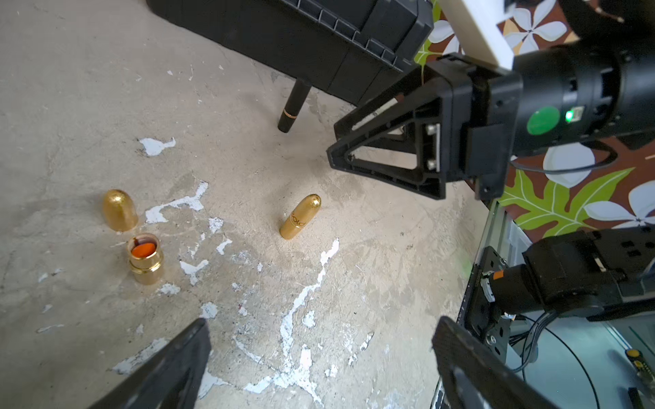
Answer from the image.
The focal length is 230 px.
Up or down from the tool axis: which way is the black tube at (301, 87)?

Up

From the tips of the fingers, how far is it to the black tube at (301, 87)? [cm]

Roughly 26.4 centimetres

